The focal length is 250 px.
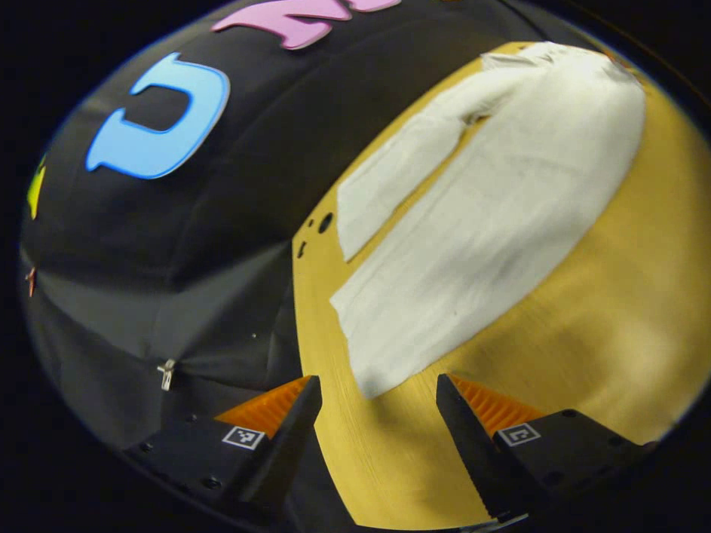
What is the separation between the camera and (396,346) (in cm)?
21.2

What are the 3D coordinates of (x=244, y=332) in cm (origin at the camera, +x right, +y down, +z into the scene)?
(-31.4, 20.4, 60.4)

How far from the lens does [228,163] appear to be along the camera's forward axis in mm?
395

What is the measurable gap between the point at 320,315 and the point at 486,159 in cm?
32.6

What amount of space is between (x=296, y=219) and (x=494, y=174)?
50.6 cm

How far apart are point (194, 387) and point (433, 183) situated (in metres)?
0.71

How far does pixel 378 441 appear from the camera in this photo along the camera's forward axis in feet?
0.55

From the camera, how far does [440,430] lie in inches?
5.23

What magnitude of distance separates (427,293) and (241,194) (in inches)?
18.02

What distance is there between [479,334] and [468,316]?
19 mm

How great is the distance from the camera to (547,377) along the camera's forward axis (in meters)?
0.10

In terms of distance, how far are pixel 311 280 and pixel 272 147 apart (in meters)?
0.32

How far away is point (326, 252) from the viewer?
1.422ft

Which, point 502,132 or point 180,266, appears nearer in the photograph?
point 502,132

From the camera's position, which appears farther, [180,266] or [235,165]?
[180,266]

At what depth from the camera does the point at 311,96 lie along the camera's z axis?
1.165 feet

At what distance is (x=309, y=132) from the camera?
425 mm

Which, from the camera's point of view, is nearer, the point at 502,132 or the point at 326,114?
the point at 502,132

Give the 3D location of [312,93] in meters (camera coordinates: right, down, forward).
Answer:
(-0.094, -0.382, 0.352)

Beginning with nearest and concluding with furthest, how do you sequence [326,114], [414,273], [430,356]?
[430,356]
[414,273]
[326,114]

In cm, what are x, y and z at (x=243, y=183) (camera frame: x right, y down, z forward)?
(-24.2, -20.0, 45.1)

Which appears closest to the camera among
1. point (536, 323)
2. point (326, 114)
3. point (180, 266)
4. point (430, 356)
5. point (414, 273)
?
point (536, 323)

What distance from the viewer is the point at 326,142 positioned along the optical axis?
46.3cm
